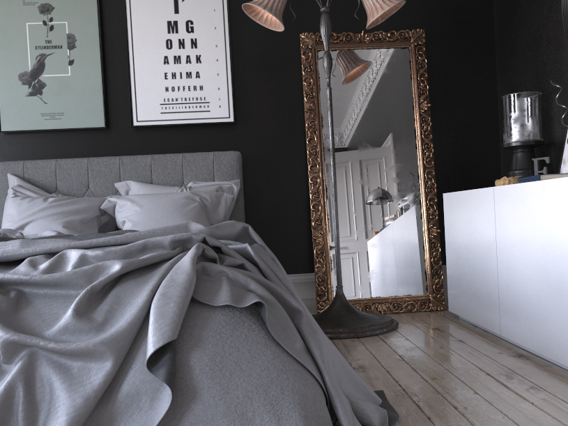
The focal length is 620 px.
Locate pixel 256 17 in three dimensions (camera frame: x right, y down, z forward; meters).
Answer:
(-0.19, -1.34, 4.29)

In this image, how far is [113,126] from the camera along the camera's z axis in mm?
4782

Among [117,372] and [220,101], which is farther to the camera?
[220,101]

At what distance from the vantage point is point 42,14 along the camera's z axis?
15.5 ft

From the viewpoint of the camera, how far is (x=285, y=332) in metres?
2.11

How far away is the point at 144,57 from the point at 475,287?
9.64 feet

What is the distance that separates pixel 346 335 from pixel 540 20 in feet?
8.15

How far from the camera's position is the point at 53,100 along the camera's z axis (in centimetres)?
471

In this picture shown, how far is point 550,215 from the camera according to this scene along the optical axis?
110 inches

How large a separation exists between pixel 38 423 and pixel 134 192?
8.96 feet

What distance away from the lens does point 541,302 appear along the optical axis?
9.56 ft

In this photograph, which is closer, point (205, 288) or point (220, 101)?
point (205, 288)

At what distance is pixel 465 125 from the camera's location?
4.92 m

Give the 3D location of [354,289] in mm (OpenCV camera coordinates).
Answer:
(535, 582, 4663)

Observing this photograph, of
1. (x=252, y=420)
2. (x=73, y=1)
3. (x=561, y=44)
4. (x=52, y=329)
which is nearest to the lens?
(x=252, y=420)

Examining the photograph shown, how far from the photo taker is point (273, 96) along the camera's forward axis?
4.85m

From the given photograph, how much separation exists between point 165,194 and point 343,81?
1668 mm

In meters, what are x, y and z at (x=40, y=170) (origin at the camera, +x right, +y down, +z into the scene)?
(-1.78, -0.31, 4.59)

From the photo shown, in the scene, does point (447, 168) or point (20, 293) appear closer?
point (20, 293)

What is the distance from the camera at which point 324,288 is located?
4.65 metres

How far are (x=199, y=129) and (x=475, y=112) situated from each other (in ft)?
7.19

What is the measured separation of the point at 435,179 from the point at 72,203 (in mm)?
2729

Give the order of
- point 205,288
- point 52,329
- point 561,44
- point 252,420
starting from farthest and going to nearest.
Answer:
1. point 561,44
2. point 205,288
3. point 52,329
4. point 252,420
